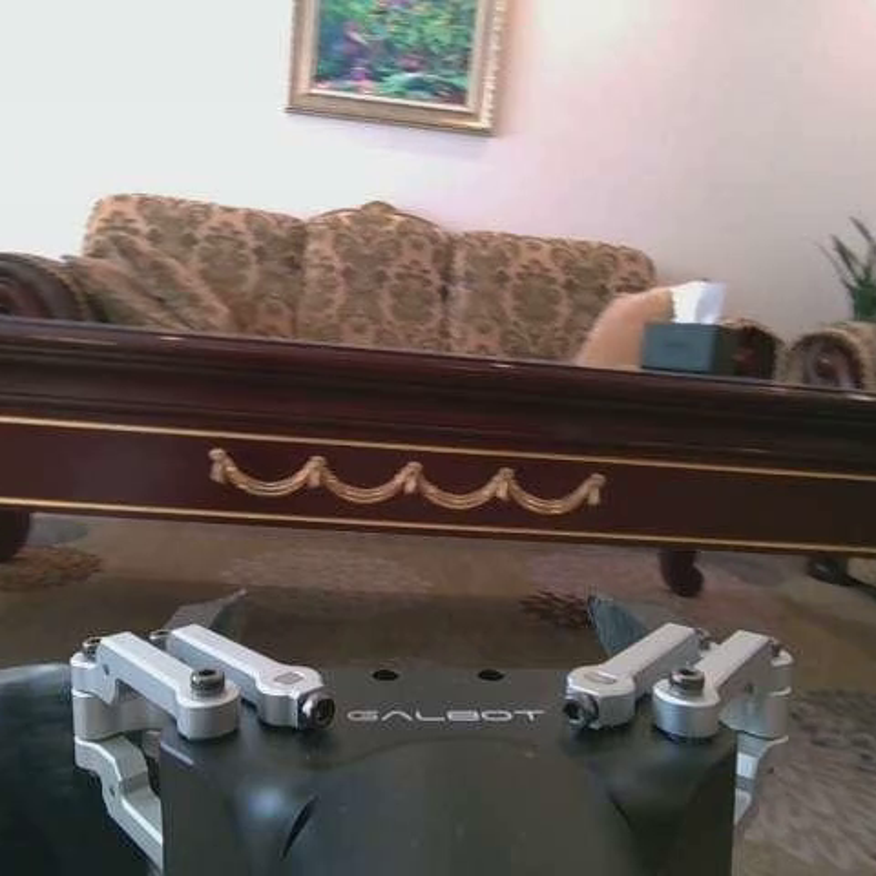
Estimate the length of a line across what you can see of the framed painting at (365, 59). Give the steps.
Actual size ≈ 77.7 cm
Edges: (293, 56), (497, 67)
Size in pixels = √((497 - 293)² + (67 - 56)²) = 204 px
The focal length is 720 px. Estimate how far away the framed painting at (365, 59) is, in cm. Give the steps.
Distance = focal length × actual size / size in pixels = 720 × 77.7 / 204 = 274.2 cm
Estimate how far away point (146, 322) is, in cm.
191.2
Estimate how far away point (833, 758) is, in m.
0.98
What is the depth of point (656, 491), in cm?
85.1
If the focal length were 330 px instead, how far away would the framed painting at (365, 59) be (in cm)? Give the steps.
Distance = focal length × actual size / size in pixels = 330 × 77.7 / 204 = 125.7 cm
